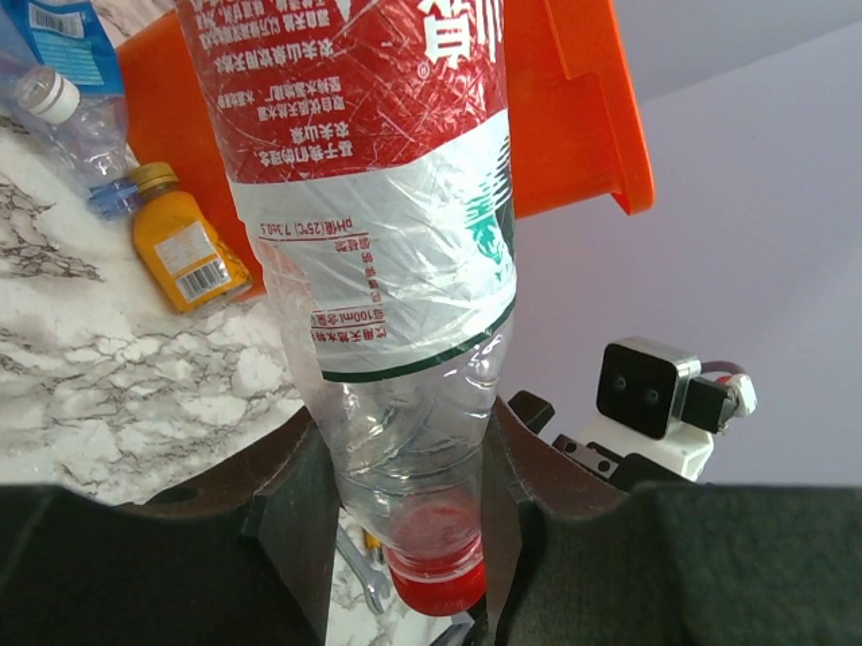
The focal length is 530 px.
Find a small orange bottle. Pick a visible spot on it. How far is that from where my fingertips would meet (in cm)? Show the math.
Where the fingertips would meet: at (411, 396), depth ≈ 14.9 cm
Small orange bottle: at (198, 272), depth ≈ 40.1 cm
Ahead = object depth - fingertip depth = 40.1 - 14.9 = 25.2 cm
Right of the fingertips ≈ -17.4 cm
Down from the fingertips ≈ -6.2 cm
Total distance = sqrt(ahead^2 + right^2 + down^2) = sqrt(25.2^2 + (-17.4)^2 + (-6.2)^2) = 31.2 cm
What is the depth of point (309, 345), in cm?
9.8
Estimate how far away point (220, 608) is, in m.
0.06
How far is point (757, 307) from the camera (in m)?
0.75
